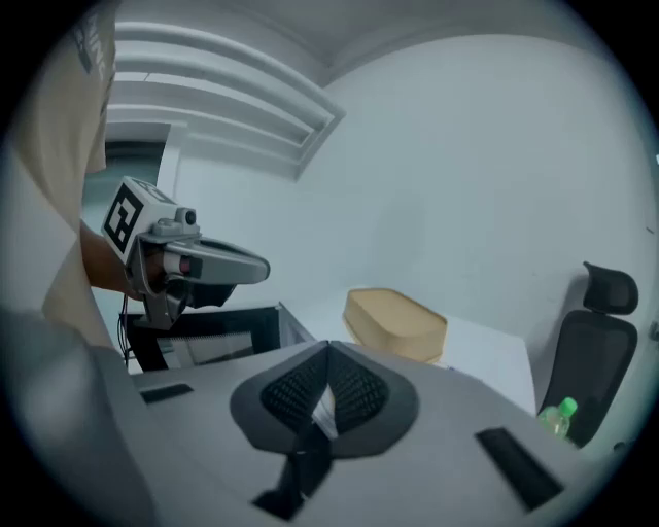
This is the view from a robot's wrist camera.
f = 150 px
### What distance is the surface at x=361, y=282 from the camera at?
about 35.1 in

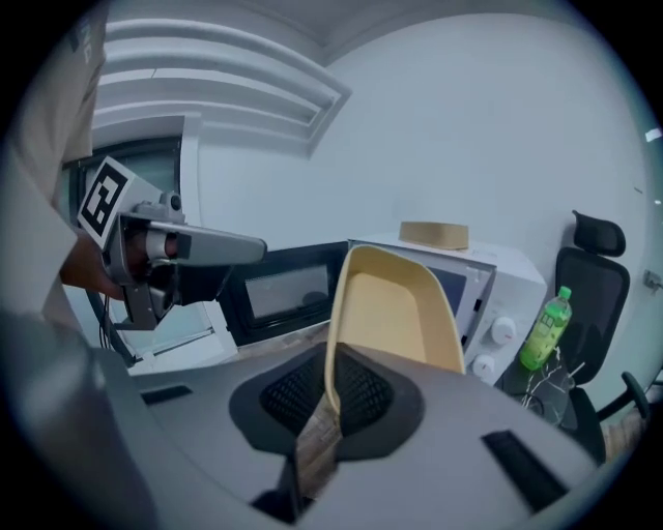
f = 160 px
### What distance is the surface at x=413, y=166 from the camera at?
about 29.5 in

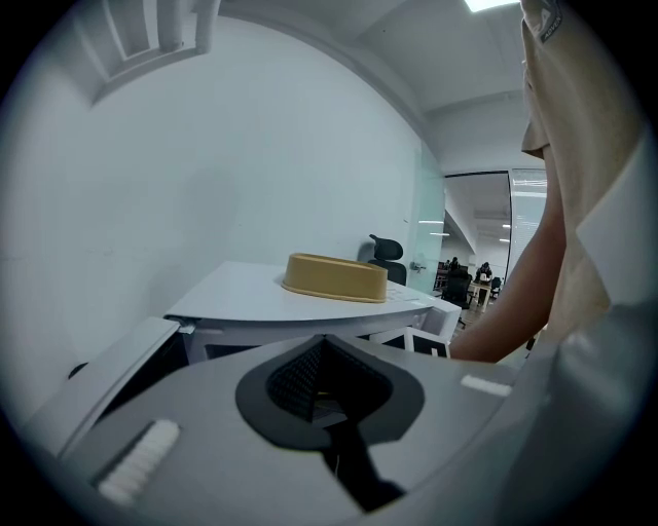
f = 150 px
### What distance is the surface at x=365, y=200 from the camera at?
about 39.9 in

